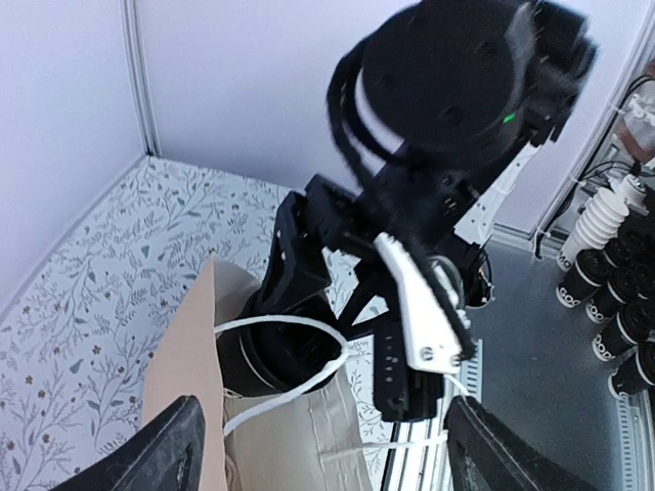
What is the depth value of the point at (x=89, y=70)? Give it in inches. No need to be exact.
Close to 22 inches.
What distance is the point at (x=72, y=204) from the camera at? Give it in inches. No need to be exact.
The point at (x=72, y=204) sits about 25 inches away.
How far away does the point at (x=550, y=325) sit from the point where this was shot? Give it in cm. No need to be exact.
About 59 centimeters from the camera.
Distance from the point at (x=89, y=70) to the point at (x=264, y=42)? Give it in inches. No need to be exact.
Roughly 15 inches in a straight line.
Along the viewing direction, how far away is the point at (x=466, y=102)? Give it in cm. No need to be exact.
Depth: 10 centimeters.
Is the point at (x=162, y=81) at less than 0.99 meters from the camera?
yes
